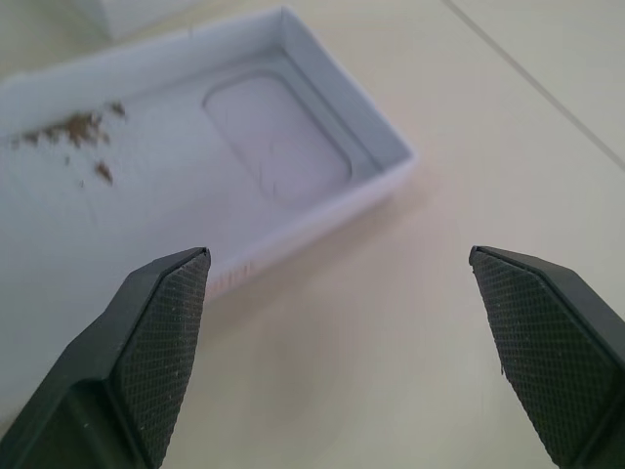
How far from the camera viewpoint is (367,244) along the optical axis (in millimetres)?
174

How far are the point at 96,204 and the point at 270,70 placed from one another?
0.116 meters

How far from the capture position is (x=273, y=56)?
217 millimetres

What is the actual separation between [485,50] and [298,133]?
0.157 meters

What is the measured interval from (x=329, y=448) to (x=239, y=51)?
19.8 cm

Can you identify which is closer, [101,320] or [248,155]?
[101,320]

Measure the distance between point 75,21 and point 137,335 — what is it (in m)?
0.214

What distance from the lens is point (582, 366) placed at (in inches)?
2.45

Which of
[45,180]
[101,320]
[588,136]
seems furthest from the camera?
[588,136]

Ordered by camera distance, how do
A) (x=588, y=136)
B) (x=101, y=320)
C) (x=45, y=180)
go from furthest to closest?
(x=588, y=136) > (x=45, y=180) > (x=101, y=320)

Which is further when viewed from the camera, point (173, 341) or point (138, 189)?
point (138, 189)

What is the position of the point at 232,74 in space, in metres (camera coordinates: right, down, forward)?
(-0.040, -0.086, 0.208)

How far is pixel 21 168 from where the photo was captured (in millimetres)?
165

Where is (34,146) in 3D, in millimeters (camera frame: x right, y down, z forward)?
(-123, -40, 171)

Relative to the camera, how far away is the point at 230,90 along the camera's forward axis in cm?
20.4

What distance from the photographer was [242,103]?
0.203m

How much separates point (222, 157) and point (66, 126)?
73 mm

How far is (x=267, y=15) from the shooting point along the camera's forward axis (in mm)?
218

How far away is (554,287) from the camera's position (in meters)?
0.070

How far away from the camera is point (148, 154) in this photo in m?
0.181

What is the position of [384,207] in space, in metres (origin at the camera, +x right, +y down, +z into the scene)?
(0.037, -0.013, 0.186)

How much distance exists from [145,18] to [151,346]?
0.686ft

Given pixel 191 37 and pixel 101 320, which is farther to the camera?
pixel 191 37
